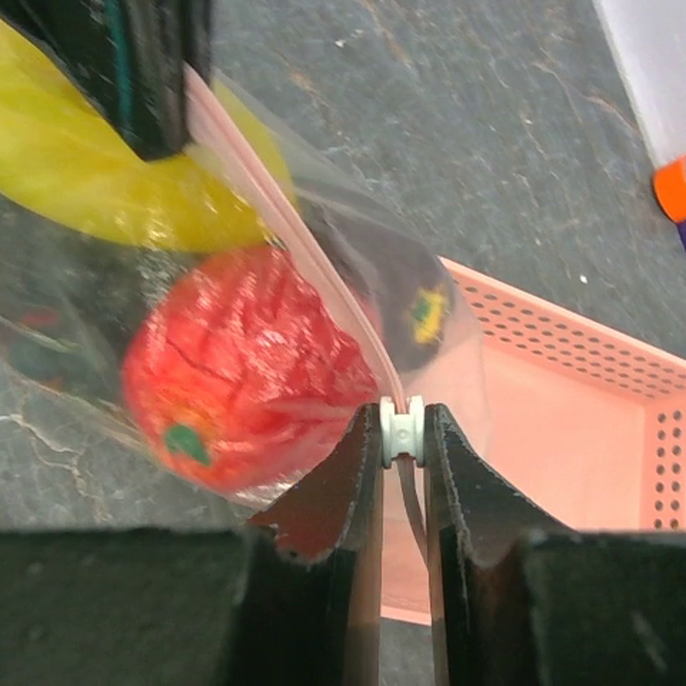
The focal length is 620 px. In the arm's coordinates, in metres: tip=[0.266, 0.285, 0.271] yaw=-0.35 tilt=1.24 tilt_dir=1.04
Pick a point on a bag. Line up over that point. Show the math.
Bag: at (76, 192)
Where the gripper would land: (210, 491)
Offset right in the image ≈ -0.079 m
Offset up in the image ≈ 0.052 m
Image right, in the arm's axes = (cos(yaw), sin(yaw)) = (cos(-0.35), sin(-0.35)) = (0.939, -0.343)
Image up, in the arm's axes = (-sin(yaw), cos(yaw)) = (0.343, 0.939)
Move = offset right * image right + offset up * image up = -0.079 * (0.939, -0.343) + 0.052 * (0.343, 0.939) = (-0.056, 0.076) m
Goal = tip + move = (0.266, 0.285) + (-0.056, 0.076) = (0.210, 0.361) m
Length of the move = sqrt((-0.056)^2 + 0.076^2) = 0.094 m
Lined up before moving (within 0.02 m)? 0.094 >= 0.02, so no
